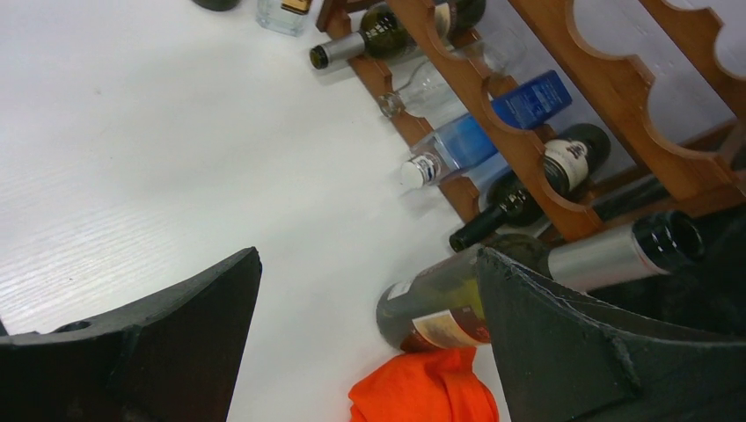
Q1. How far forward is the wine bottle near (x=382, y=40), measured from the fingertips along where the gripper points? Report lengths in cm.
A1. about 41.1 centimetres

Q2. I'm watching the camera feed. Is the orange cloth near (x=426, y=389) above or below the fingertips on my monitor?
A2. below

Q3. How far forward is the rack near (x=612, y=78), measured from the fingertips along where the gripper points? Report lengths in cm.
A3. about 18.7 centimetres

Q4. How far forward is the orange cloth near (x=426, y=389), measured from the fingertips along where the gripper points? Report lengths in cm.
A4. about 0.9 centimetres

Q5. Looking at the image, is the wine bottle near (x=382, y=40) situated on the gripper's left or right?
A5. right

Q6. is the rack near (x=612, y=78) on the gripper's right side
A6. yes

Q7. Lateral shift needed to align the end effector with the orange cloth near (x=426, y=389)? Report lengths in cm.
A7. right by 5.0 centimetres

